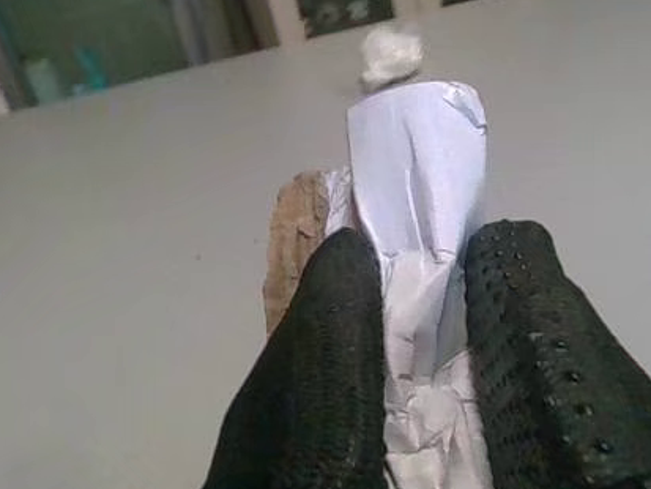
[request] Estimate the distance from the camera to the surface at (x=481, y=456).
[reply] ~2.9 inches
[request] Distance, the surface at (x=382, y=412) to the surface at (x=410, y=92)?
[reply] ~2.7 inches
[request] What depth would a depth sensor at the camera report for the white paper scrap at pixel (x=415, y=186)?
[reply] ~4.1 inches
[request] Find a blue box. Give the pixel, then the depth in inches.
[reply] not visible
